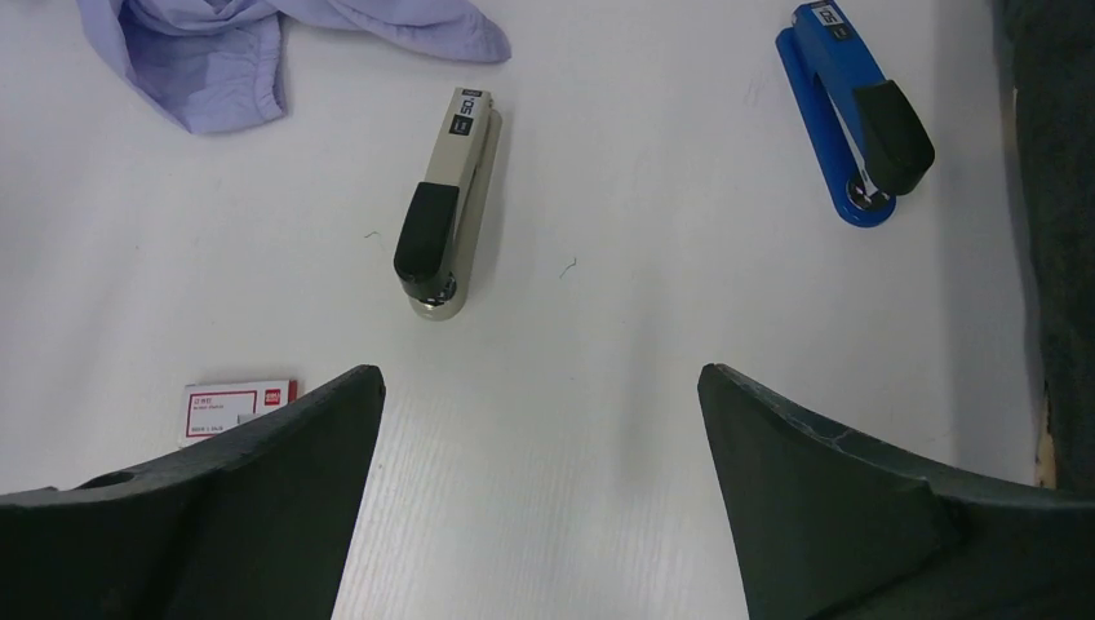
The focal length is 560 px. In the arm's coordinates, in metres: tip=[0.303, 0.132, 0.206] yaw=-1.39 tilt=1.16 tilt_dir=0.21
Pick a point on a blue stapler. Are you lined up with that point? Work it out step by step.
Blue stapler: pixel (876, 162)
Where the gripper would land if lowered vertically: (563, 428)
Gap right in the picture ≈ 0.184 m
Gap up in the picture ≈ 0.147 m
Picture right, in the arm's axes = (cos(yaw), sin(yaw)) = (cos(-1.39), sin(-1.39)) = (0.180, -0.984)
Picture up, in the arm's axes = (-sin(yaw), cos(yaw)) = (0.984, 0.180)
Move = gap right × picture right + gap up × picture up = 0.184 × (0.180, -0.984) + 0.147 × (0.984, 0.180) = (0.178, -0.155) m
New position = tip + move = (0.303, 0.132) + (0.178, -0.155) = (0.481, -0.023) m
Length of the move = √(0.178² + (-0.155)²) = 0.236 m
Lined up (within 0.02 m)? 0.236 ≥ 0.02, so no
